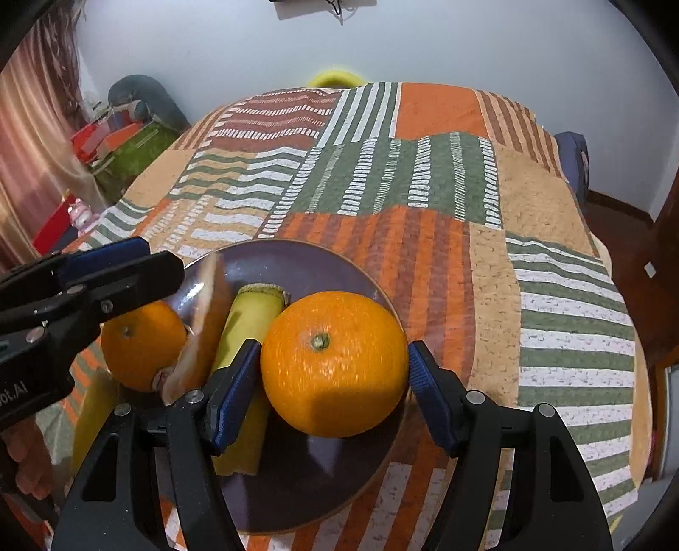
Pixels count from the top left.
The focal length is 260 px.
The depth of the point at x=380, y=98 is 326 mm.
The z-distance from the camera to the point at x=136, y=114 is 906 mm.
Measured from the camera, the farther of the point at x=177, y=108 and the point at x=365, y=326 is the point at x=177, y=108.
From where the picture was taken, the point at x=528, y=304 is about 135 mm away.
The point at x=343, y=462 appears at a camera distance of 105 mm.
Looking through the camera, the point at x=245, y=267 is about 183 mm away.
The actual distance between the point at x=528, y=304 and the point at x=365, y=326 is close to 121 mm.
